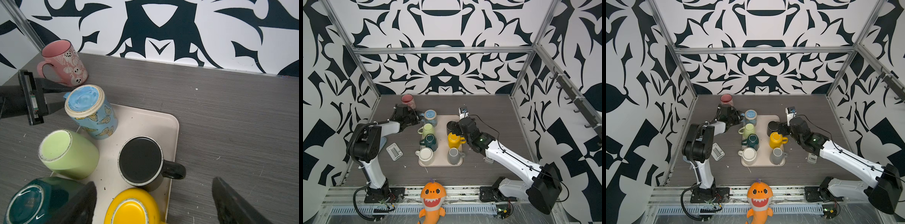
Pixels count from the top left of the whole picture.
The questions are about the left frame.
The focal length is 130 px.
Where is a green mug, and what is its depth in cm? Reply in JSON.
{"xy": [68, 152], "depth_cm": 23.4}
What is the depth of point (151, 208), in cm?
18.8
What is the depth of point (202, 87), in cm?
43.8
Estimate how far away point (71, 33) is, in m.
0.56
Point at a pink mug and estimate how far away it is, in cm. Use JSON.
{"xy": [63, 63], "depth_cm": 39.2}
